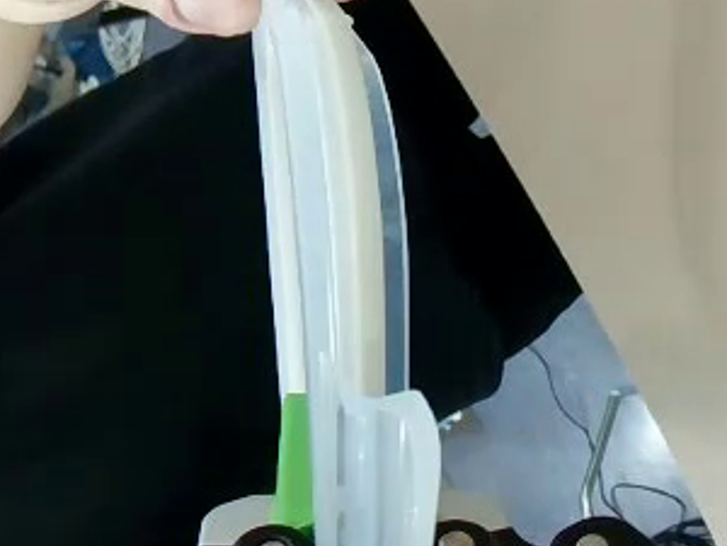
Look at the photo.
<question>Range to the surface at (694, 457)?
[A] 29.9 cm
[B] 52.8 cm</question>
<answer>B</answer>
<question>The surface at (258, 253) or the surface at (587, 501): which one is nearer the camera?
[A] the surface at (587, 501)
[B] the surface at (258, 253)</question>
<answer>B</answer>
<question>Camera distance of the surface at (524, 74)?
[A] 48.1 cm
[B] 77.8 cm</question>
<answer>A</answer>
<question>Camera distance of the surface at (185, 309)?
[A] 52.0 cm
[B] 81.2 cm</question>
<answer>A</answer>
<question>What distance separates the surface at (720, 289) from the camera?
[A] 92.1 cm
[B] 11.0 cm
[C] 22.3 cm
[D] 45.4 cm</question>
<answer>D</answer>
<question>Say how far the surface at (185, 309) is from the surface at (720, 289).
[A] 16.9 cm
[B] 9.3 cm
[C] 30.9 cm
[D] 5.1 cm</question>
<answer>C</answer>
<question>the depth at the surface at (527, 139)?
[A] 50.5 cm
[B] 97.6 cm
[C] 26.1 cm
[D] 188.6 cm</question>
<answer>A</answer>
